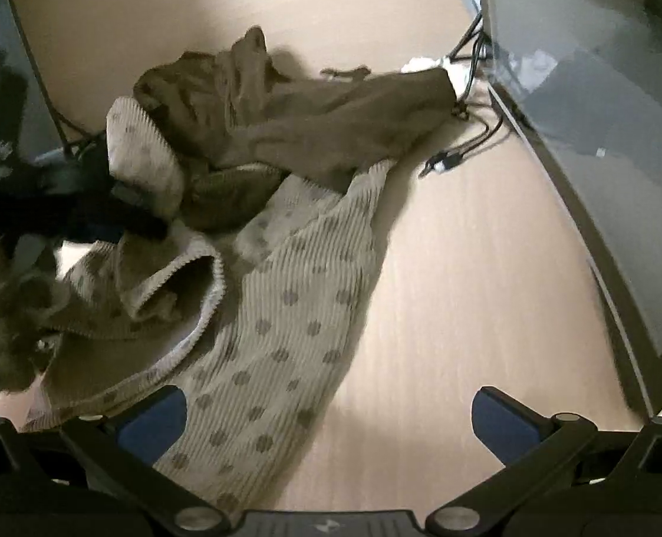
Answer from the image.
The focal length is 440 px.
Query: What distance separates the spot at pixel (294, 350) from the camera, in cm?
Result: About 23.0 cm.
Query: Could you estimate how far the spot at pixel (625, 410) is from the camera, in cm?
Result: The spot at pixel (625, 410) sits about 16.7 cm away.
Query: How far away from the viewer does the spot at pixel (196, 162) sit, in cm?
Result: That's 34.9 cm.
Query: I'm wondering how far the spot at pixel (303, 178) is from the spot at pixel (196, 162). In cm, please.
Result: It's about 10.1 cm.
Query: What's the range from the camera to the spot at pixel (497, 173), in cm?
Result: It's about 31.8 cm away.
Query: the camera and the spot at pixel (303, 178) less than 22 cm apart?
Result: No
